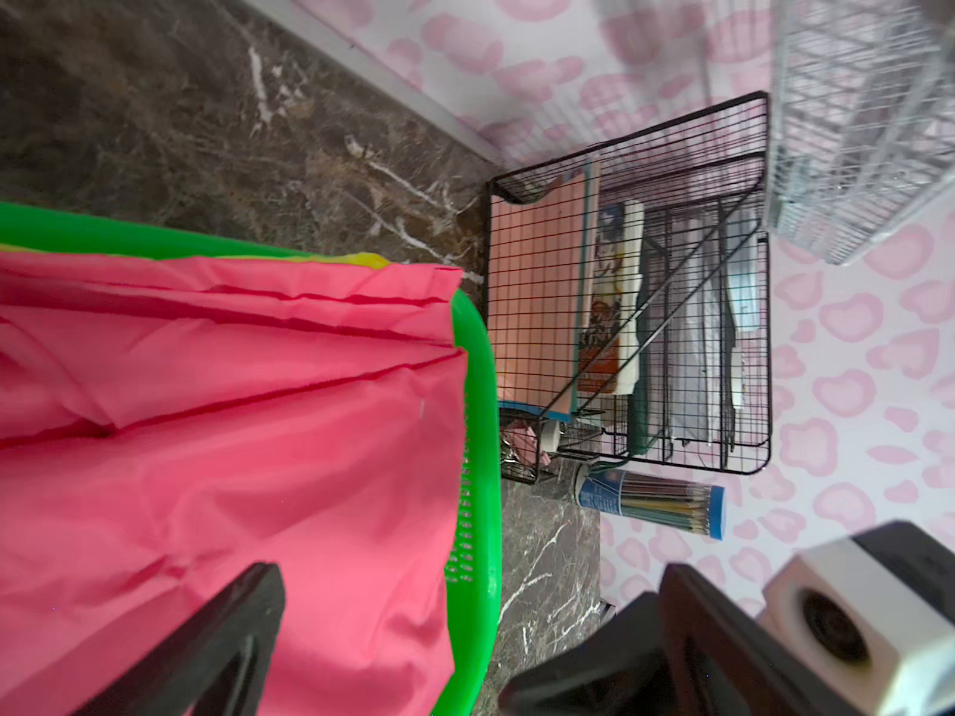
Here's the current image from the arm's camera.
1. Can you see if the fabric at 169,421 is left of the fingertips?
yes
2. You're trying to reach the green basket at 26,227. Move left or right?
left
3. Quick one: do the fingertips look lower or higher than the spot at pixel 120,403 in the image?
lower
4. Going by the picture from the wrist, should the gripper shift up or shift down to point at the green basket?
up
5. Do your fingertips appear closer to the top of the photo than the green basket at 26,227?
no
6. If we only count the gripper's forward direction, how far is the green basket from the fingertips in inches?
1.6 inches
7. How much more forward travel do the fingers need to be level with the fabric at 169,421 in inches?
1.4 inches
